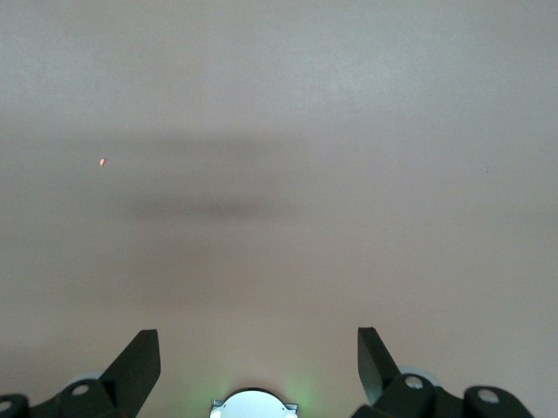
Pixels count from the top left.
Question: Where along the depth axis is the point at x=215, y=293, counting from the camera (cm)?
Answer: 63.8 centimetres

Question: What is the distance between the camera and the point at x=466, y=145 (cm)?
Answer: 54.8 centimetres

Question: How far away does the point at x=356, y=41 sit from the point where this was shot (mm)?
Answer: 508 millimetres

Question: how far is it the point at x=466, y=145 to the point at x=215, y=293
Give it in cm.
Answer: 50.9 centimetres

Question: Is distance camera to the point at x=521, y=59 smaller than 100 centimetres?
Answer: Yes

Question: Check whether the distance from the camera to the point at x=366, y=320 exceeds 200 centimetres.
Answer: No

